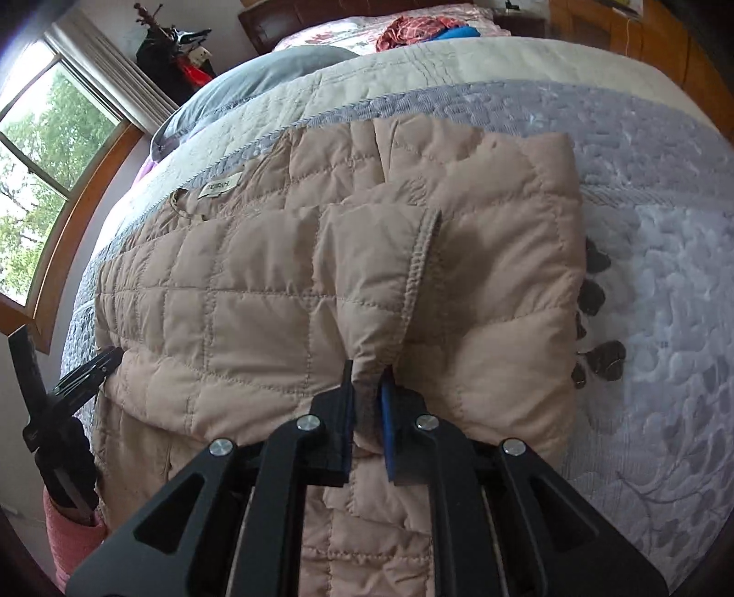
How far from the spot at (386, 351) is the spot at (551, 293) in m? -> 0.068 metres
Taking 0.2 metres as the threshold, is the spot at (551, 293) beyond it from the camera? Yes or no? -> No
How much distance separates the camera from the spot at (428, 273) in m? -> 0.113 metres
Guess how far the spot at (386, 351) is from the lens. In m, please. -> 0.104 metres
